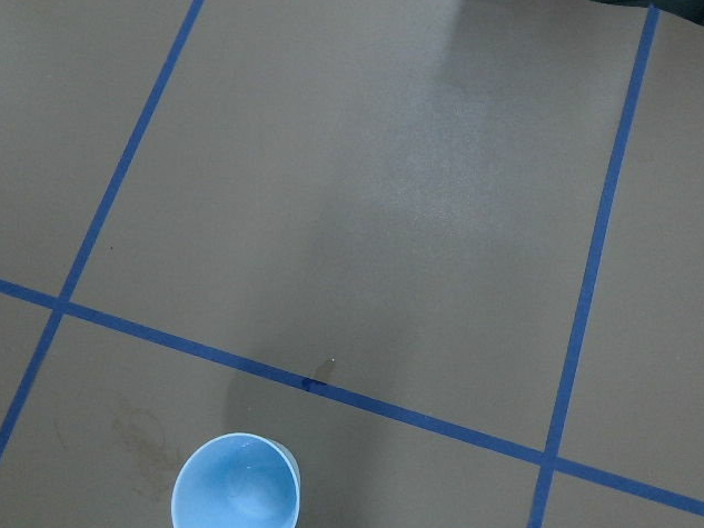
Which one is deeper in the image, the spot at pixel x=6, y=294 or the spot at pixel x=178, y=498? Between the spot at pixel x=178, y=498 and the spot at pixel x=6, y=294, the object deeper in the scene is the spot at pixel x=6, y=294.
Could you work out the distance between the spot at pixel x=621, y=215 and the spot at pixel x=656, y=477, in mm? The real-world distance between the spot at pixel x=621, y=215 and the spot at pixel x=656, y=477 is approximately 200 mm.
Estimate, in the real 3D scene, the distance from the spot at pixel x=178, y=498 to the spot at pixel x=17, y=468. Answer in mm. A straight line from the spot at pixel x=178, y=498 to the spot at pixel x=17, y=468 would be 172 mm long.
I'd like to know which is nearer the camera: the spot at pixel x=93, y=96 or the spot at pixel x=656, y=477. Comparing the spot at pixel x=93, y=96 with the spot at pixel x=656, y=477, the nearer to the camera is the spot at pixel x=656, y=477.
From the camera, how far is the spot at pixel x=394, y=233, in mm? The estimated depth of the spot at pixel x=394, y=233 from the camera is 417 mm.
